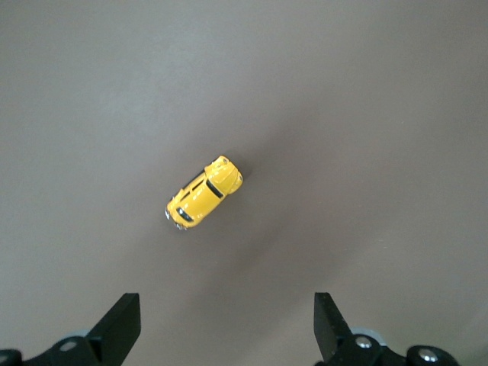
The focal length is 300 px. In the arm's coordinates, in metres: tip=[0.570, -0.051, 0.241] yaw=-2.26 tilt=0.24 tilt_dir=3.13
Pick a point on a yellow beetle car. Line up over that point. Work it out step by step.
Yellow beetle car: at (221, 178)
Going straight down, the gripper lands at: (210, 190)
Error right in the image ≈ 0.015 m
Error up in the image ≈ 0.012 m
Image right, in the arm's axes = (cos(yaw), sin(yaw)) = (cos(-2.26), sin(-2.26)) = (-0.636, -0.772)
Image up, in the arm's axes = (-sin(yaw), cos(yaw)) = (0.772, -0.636)
Move = error right · image right + error up · image up = 0.015 · (-0.636, -0.772) + 0.012 · (0.772, -0.636) = (0.000, -0.019) m
Target = tip + move = (0.570, -0.051) + (0.000, -0.019) = (0.570, -0.070) m
Length of the move = √(0.000² + (-0.019)²) = 0.019 m
Lined up already (within 0.02 m)? 0.019 < 0.02, so yes
